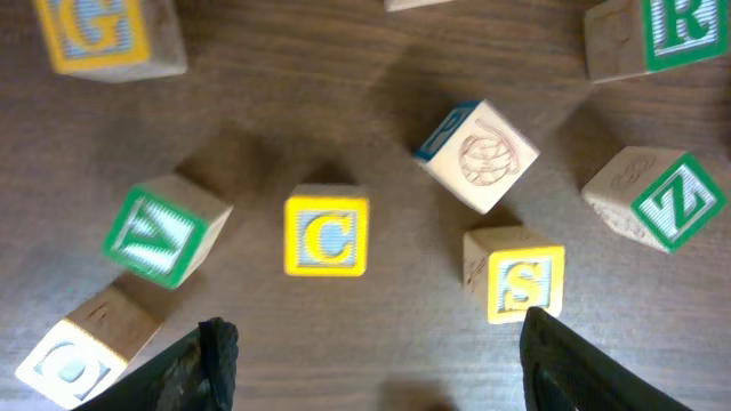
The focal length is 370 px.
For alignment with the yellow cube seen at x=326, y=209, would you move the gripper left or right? From what I can see, left.
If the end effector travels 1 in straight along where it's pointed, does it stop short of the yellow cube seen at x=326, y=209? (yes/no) Yes.
